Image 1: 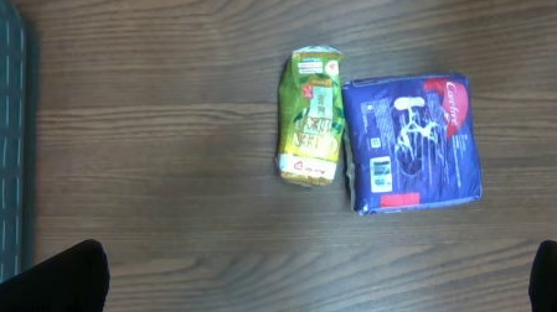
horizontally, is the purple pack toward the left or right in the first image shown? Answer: Right.
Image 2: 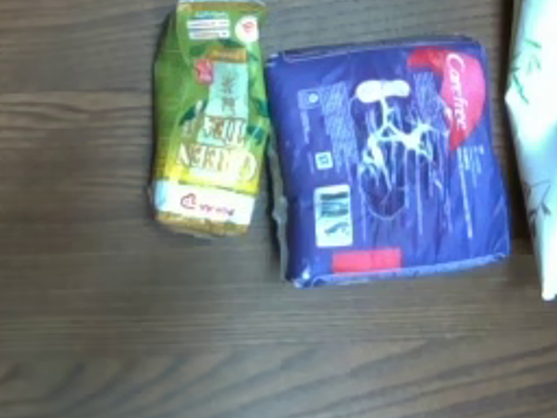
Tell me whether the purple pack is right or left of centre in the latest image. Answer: Right.
